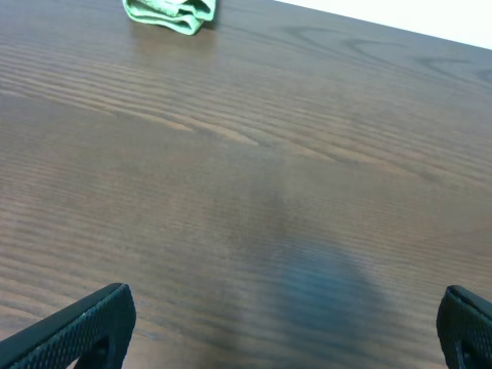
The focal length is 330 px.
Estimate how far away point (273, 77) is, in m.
0.393
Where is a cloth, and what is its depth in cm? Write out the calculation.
Position in the image: (179, 14)
Endpoints: (129, 17), (213, 17)
Apparent span = 213 - 129 = 84 px
Actual span ~ 10.6 cm
Distance = focal length * actual span / apparent span = 330 * 10.6 / 84 = 41.6 cm
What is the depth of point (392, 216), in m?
0.286
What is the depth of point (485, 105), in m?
0.435
